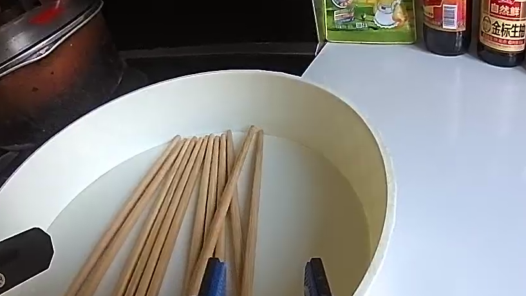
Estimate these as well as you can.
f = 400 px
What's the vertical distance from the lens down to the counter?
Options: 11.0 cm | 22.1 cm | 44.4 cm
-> 22.1 cm
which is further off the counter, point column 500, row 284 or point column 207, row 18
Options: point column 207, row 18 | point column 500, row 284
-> point column 207, row 18
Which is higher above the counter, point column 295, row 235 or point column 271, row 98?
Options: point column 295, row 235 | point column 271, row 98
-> point column 271, row 98
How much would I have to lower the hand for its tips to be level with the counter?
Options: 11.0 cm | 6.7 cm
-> 11.0 cm
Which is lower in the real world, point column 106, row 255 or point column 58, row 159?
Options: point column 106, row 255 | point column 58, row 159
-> point column 106, row 255
